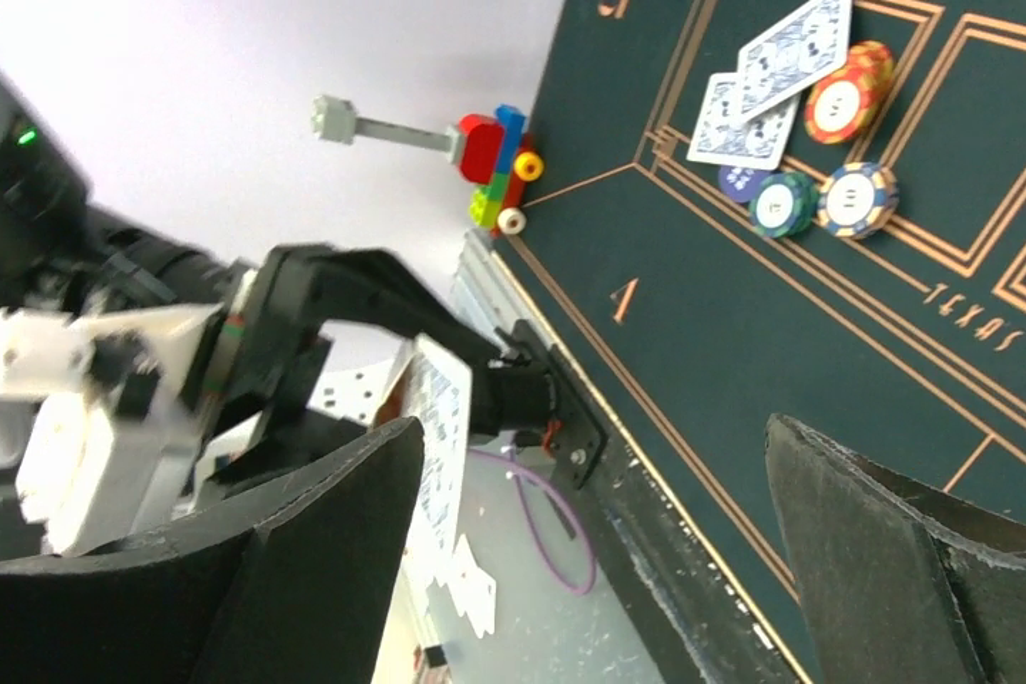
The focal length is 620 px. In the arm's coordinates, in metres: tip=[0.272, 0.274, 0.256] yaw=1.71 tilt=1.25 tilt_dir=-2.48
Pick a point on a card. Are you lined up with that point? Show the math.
Card: pixel (733, 143)
Going straight down, the gripper lands at: (1023, 451)
Error right in the picture: about -0.152 m
Error up in the picture: about 0.211 m
Picture right, in the arm's axes = (cos(yaw), sin(yaw)) = (cos(1.71), sin(1.71)) = (-0.139, 0.990)
Picture up, in the arm's axes = (-sin(yaw), cos(yaw)) = (-0.990, -0.139)
Move = error right * picture right + error up * picture up = -0.152 * (-0.139, 0.990) + 0.211 * (-0.990, -0.139) = (-0.188, -0.180) m
Target = tip + move = (0.272, 0.274) + (-0.188, -0.180) = (0.084, 0.094) m
Length of the move = sqrt((-0.188)^2 + (-0.180)^2) = 0.260 m
Lined up (within 0.02 m)? 0.260 >= 0.02, so no
